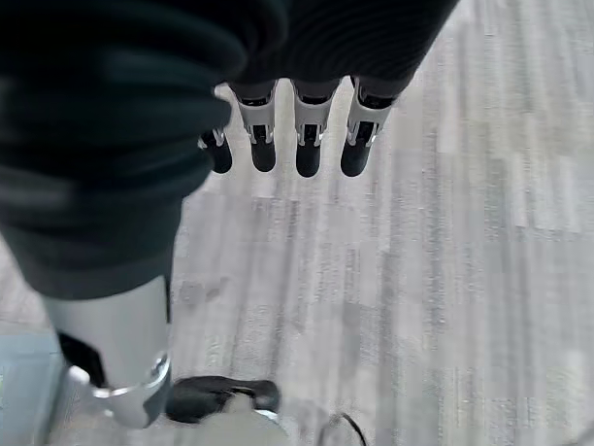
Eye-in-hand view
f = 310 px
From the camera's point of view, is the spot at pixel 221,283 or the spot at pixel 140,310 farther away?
the spot at pixel 221,283
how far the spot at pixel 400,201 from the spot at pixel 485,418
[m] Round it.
0.38 m
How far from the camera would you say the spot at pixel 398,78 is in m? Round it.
0.10 m
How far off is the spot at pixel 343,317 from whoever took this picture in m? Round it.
0.52 m
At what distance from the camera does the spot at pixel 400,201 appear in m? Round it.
0.58 m
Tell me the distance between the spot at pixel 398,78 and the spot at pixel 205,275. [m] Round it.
0.50 m
